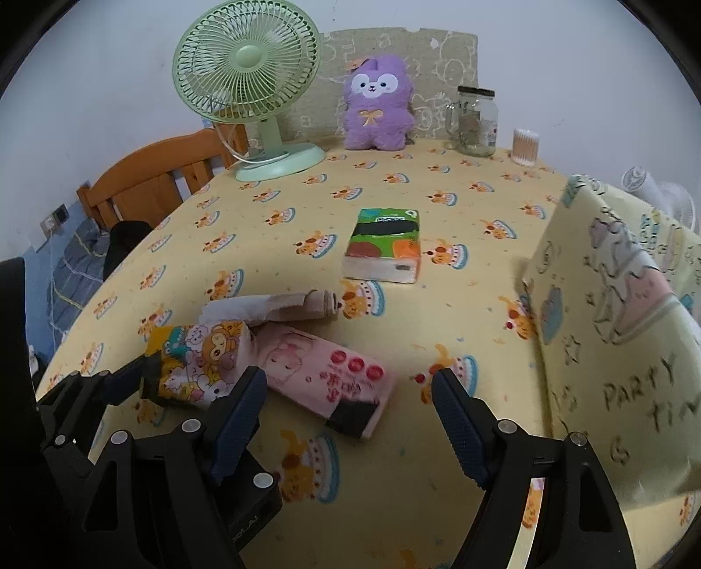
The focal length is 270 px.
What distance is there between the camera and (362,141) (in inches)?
17.78

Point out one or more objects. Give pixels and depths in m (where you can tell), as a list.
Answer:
- purple plush (377, 103): 0.395 m
- grey rolled cloth (272, 309): 0.162 m
- green tissue pack (384, 250): 0.186 m
- pink tissue pack (327, 379): 0.137 m
- cotton-swab tub (525, 147): 0.372 m
- yellow patterned fabric bin (622, 333)

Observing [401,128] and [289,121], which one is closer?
[401,128]

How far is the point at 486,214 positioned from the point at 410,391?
22.2 cm

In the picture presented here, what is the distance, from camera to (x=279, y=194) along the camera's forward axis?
341 mm

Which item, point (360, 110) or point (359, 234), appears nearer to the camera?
point (359, 234)

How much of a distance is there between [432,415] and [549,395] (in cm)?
6.9

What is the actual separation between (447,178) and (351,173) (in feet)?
0.46

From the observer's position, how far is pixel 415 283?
19.3 centimetres

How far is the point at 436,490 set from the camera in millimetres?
97

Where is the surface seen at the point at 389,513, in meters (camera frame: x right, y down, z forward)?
(0.018, 0.095, 0.092)

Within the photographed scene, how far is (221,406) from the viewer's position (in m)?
0.08

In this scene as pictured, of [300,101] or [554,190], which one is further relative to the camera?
[300,101]

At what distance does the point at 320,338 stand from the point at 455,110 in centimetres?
48.7

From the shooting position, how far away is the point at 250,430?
88mm

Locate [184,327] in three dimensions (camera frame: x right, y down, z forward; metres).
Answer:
(-0.100, 0.016, 0.144)

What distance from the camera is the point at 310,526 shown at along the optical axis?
9.0 cm

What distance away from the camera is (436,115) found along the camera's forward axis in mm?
470
